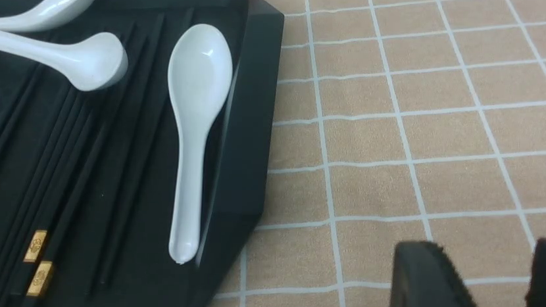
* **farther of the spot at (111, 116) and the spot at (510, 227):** The spot at (111, 116)
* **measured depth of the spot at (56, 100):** 42.2 centimetres
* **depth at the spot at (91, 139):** 39.0 centimetres
